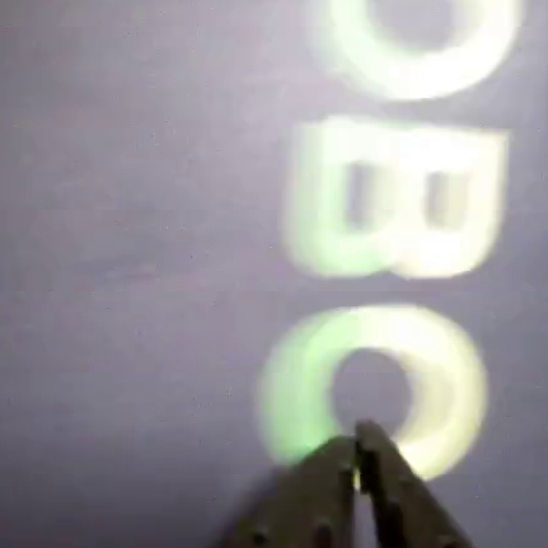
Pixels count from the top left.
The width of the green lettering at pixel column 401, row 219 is 0.04 meters.
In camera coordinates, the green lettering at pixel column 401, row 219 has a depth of 0.12 meters.
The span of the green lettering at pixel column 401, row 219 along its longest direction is 0.06 meters.
